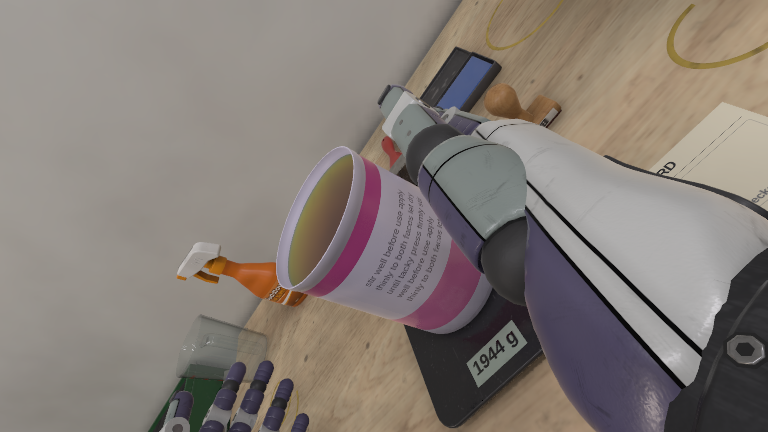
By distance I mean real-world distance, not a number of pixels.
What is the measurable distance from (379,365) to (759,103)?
0.42m

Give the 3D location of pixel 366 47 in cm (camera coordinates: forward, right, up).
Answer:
(66.7, -3.2, 30.8)

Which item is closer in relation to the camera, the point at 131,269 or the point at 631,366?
the point at 631,366

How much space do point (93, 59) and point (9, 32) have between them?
10.2cm

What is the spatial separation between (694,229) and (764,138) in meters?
0.27

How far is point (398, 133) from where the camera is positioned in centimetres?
13.2

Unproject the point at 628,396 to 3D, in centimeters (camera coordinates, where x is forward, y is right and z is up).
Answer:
(5.2, 3.5, -2.6)

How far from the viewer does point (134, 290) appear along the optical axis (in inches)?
32.52

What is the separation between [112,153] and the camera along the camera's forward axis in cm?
65.9

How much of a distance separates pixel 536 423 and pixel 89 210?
2.705 feet

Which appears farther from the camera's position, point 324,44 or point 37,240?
point 37,240

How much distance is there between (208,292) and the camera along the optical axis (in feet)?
2.89

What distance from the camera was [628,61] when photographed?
335 mm

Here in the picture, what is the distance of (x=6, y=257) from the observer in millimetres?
714

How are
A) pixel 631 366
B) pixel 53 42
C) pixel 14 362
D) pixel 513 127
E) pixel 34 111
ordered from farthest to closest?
pixel 14 362, pixel 34 111, pixel 53 42, pixel 513 127, pixel 631 366

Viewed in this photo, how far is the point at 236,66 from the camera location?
2.074 ft

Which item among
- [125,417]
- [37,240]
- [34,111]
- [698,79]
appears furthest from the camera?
[125,417]

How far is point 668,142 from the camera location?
0.28 meters

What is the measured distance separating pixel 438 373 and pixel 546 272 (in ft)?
1.05

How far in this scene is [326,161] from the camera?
0.35 m

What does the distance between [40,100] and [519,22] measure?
2.459ft

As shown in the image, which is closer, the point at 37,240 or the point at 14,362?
the point at 37,240

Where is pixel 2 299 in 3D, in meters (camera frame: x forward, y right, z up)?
(0.760, -0.795, -0.174)
